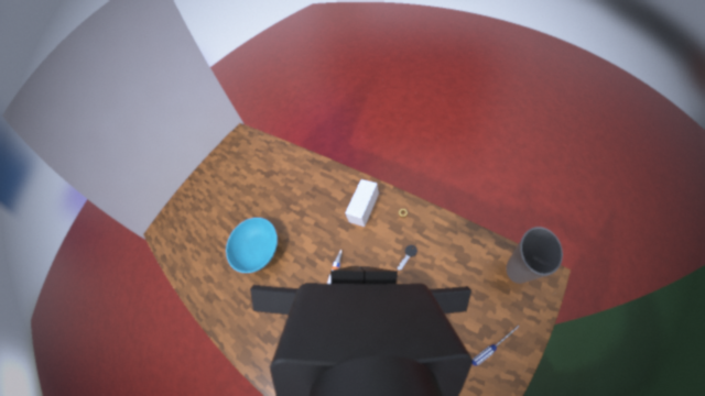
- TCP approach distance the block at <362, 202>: 13 in.
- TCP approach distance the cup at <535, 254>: 8 in.
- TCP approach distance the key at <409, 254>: 11 in.
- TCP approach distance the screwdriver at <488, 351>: 5 in.
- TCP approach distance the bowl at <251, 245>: 14 in.
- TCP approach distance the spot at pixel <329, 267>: 12 in.
